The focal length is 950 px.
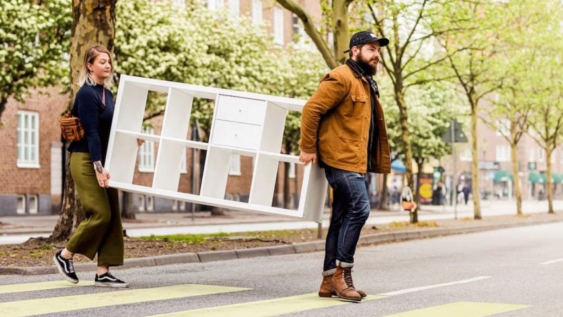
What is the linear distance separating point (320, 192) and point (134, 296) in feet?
5.99

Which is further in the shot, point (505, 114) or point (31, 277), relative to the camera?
point (505, 114)

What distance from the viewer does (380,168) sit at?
7.75 m

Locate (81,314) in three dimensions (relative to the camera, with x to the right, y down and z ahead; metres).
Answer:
(-1.39, 1.08, 6.60)

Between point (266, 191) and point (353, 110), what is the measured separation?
1.56 metres

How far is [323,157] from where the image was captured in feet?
24.9

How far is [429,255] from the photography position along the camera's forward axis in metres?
13.8

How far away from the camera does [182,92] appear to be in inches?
349

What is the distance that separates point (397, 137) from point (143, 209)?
14.7 metres

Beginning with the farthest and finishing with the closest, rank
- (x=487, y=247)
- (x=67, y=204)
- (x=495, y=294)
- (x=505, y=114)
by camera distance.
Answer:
1. (x=505, y=114)
2. (x=487, y=247)
3. (x=67, y=204)
4. (x=495, y=294)

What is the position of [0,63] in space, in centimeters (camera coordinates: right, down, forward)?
(-704, -238, 2378)

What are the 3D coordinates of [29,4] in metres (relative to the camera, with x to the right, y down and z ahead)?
(-6.53, -3.99, 24.59)

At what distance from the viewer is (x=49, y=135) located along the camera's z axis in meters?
34.1

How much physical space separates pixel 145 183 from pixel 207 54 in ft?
30.4

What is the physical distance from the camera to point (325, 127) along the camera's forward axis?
7.54m

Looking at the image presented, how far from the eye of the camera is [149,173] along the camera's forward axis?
1532 inches

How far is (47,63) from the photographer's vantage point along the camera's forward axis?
2459 centimetres

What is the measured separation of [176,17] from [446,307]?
78.5 ft

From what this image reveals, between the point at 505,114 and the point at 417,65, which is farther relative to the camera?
the point at 505,114

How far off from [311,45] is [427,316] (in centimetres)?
3953

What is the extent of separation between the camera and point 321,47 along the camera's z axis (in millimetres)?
18984

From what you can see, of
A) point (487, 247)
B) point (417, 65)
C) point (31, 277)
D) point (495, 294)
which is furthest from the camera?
point (417, 65)

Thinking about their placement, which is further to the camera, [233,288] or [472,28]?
[472,28]
